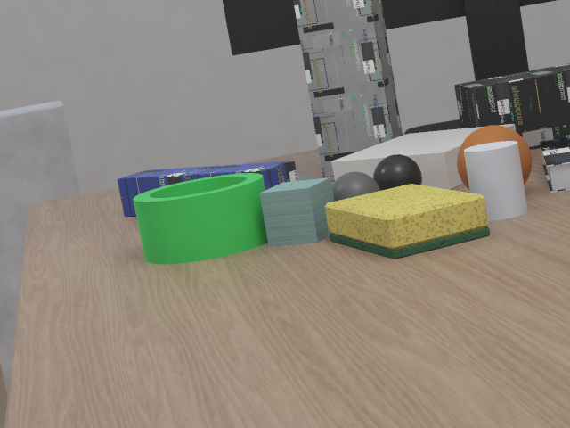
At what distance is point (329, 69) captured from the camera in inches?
50.46

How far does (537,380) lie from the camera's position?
590 millimetres

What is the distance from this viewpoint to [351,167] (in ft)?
3.874

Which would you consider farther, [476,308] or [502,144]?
[502,144]

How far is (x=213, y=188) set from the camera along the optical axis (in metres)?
1.088

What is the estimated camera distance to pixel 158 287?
0.937m

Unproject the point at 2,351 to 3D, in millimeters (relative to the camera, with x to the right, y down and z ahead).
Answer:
(-501, 244, 2423)

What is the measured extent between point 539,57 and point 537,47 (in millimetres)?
35

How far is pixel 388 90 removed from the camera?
130.1 cm

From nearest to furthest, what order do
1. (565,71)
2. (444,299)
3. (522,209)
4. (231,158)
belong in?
1. (444,299)
2. (522,209)
3. (565,71)
4. (231,158)

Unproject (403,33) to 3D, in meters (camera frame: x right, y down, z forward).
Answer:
(0.394, -0.602, 4.568)

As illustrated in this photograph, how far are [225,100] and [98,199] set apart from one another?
2.838 meters

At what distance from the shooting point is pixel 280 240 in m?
1.013

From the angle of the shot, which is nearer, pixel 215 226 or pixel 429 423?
pixel 429 423

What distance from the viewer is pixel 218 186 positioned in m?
1.086

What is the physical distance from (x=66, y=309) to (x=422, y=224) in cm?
24.4

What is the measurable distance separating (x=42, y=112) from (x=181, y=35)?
6.137ft

